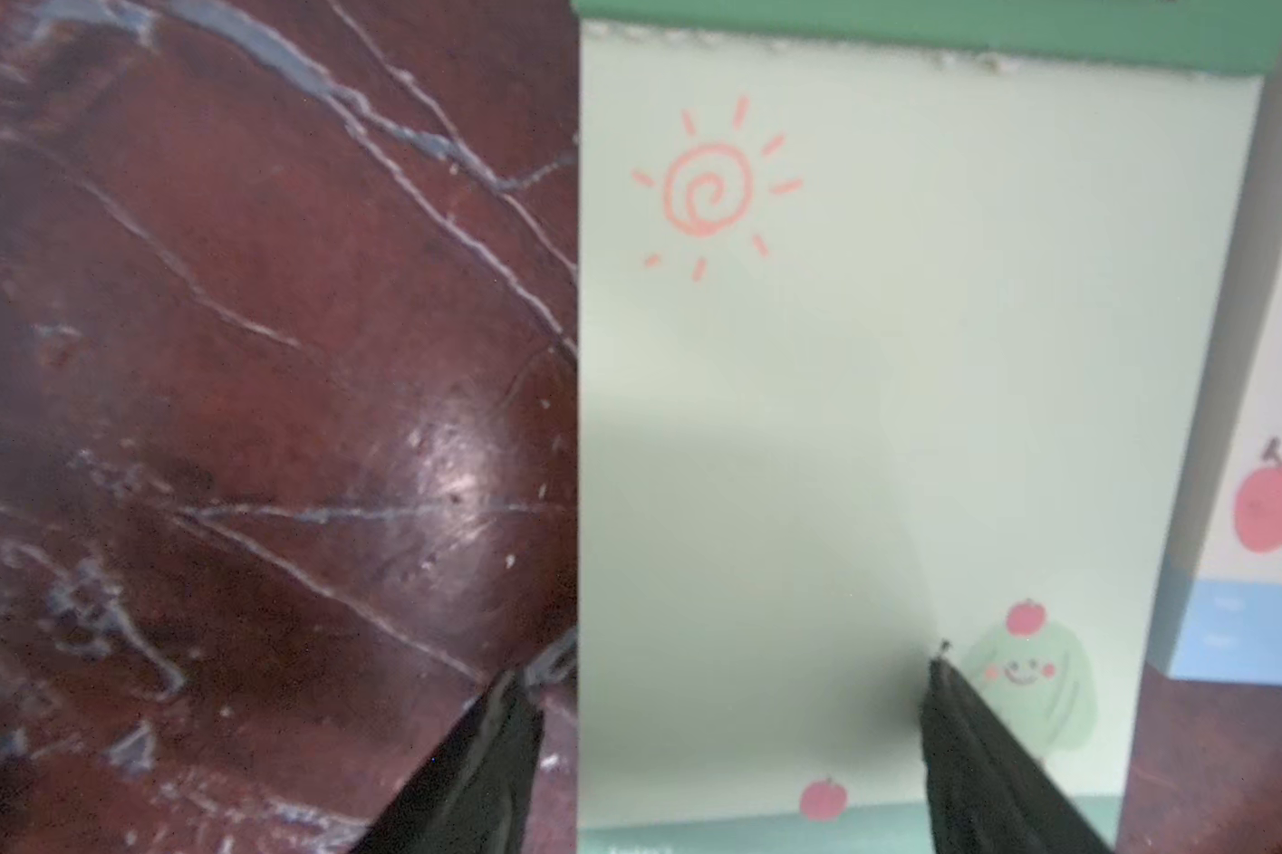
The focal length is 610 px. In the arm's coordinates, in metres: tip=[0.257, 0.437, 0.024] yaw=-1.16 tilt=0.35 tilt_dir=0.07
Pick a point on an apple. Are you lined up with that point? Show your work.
Apple: pixel (823, 798)
Going straight down, the gripper lands at: (725, 698)
Gap right in the image ≈ 0.017 m
Gap up in the image ≈ -0.017 m
Image right, in the arm's axes = (cos(yaw), sin(yaw)) = (cos(-1.16), sin(-1.16)) = (0.399, -0.917)
Image up, in the arm's axes = (-sin(yaw), cos(yaw)) = (0.917, 0.399)
Move = gap right × image right + gap up × image up = 0.017 × (0.399, -0.917) + (-0.017) × (0.917, 0.399) = (-0.009, -0.022) m
Target = tip + move = (0.257, 0.437) + (-0.009, -0.022) = (0.248, 0.415) m
Distance to move = √((-0.009)² + (-0.022)²) = 0.024 m
Lined up (within 0.02 m)? 0.024 ≥ 0.02, so no
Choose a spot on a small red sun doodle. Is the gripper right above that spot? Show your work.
Small red sun doodle: pixel (708, 187)
Going straight down, the gripper lands at: (725, 698)
Gap right in the image ≈ -0.004 m
Gap up in the image ≈ 0.071 m
Image right, in the arm's axes = (cos(yaw), sin(yaw)) = (cos(-1.16), sin(-1.16)) = (0.399, -0.917)
Image up, in the arm's axes = (-sin(yaw), cos(yaw)) = (0.917, 0.399)
Move = gap right × image right + gap up × image up = -0.004 × (0.399, -0.917) + 0.071 × (0.917, 0.399) = (0.064, 0.032) m
Target = tip + move = (0.257, 0.437) + (0.064, 0.032) = (0.321, 0.469) m
Distance to move = √(0.064² + 0.032²) = 0.072 m
Lined up (within 0.02 m)? 0.072 ≥ 0.02, so no
